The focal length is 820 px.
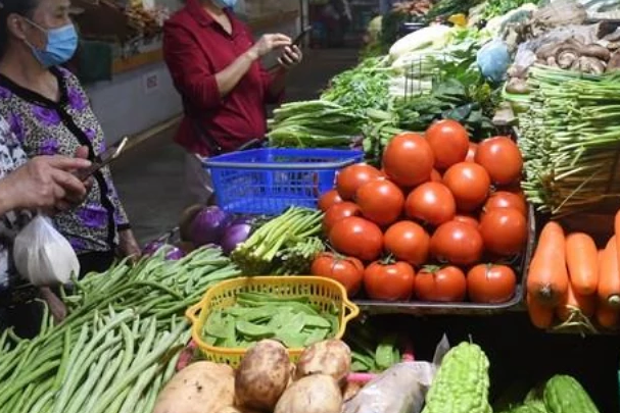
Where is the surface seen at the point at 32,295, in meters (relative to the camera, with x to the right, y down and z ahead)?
(-0.97, 0.31, 2.98)

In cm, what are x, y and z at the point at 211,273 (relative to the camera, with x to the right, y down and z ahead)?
(-33, 23, 280)

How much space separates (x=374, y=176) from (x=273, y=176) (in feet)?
1.67

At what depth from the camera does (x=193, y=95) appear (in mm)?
4573

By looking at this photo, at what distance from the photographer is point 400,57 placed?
5007mm

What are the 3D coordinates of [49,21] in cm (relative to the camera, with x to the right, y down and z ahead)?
(-111, -79, 362)

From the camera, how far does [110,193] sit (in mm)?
3699

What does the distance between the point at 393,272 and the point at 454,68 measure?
1.91m

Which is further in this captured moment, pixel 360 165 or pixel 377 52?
pixel 377 52

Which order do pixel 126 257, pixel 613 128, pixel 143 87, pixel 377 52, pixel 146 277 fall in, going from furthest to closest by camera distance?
pixel 143 87 → pixel 377 52 → pixel 126 257 → pixel 146 277 → pixel 613 128

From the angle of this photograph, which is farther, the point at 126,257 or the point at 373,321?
the point at 126,257

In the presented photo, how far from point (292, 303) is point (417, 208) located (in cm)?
46

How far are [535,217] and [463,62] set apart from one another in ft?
5.10

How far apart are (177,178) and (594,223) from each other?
7540 millimetres

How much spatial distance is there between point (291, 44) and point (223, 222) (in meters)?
1.86

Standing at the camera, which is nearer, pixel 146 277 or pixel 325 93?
pixel 146 277

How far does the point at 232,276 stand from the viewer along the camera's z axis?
8.91ft

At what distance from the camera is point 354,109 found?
3.59 m

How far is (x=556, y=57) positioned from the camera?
3454 millimetres

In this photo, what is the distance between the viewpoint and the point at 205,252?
2.96 m

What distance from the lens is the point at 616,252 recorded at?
83.0 inches

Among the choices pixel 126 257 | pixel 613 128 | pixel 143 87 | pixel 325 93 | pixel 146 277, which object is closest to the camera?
pixel 613 128

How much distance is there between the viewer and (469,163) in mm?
2511
